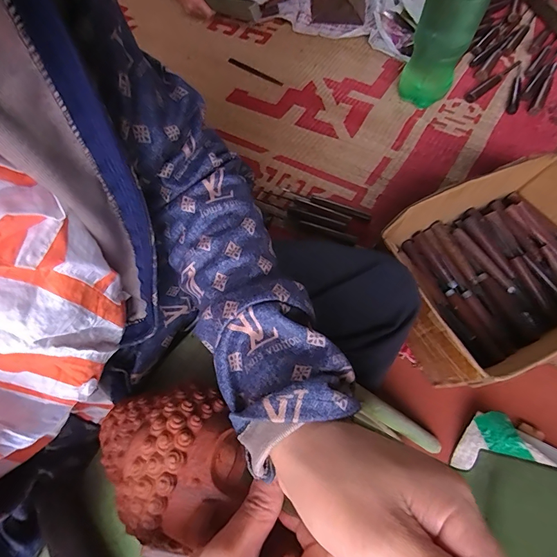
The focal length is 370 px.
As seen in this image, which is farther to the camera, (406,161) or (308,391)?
(406,161)

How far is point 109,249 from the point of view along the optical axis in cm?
22.2

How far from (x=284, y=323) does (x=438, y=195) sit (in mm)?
422

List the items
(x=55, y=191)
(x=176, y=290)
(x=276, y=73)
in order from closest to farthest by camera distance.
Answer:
(x=55, y=191)
(x=176, y=290)
(x=276, y=73)

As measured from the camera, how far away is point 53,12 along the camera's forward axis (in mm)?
136

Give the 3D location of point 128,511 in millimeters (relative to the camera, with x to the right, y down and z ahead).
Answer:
(-94, 143, 239)

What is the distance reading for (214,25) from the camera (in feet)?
2.846

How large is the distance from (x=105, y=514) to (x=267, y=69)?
85.9 centimetres

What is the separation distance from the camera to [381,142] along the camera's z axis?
0.752 metres

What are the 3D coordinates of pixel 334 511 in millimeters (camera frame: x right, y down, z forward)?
(22, 93, 159)

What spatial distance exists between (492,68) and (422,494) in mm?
987

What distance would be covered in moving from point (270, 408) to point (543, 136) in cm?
86.3

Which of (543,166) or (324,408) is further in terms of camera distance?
(543,166)

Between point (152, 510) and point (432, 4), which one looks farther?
point (432, 4)

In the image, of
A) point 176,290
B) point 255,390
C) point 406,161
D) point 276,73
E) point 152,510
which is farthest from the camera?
point 276,73

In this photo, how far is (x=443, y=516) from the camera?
15.9 centimetres

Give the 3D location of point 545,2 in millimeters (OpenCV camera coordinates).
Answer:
(603, -625, 806)

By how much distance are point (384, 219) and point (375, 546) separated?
23.15 inches

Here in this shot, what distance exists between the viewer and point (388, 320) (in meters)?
0.413

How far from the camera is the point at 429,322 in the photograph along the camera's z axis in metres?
0.503

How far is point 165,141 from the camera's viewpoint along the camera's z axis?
228mm

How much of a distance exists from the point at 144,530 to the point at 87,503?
0.391 ft

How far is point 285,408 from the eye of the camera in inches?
7.19
